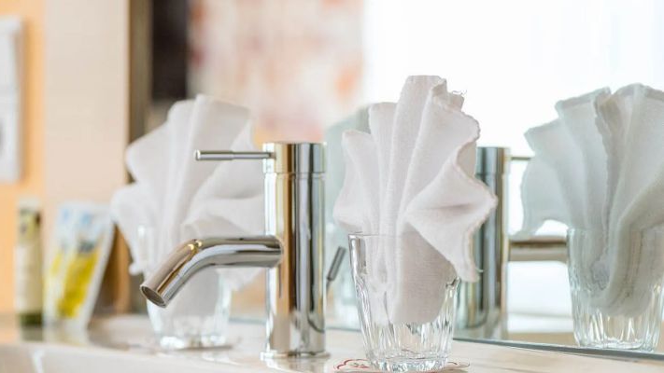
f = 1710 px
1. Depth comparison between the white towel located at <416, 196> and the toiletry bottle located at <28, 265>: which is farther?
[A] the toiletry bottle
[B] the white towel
[A] the toiletry bottle
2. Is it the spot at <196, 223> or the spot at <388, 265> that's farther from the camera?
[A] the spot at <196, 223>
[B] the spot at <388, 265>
[A] the spot at <196, 223>
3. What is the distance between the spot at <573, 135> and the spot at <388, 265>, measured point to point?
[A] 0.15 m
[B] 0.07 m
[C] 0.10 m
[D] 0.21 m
[D] 0.21 m
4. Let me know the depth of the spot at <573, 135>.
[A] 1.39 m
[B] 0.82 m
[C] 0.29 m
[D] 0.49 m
[A] 1.39 m
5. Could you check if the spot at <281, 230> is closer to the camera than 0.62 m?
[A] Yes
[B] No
[B] No
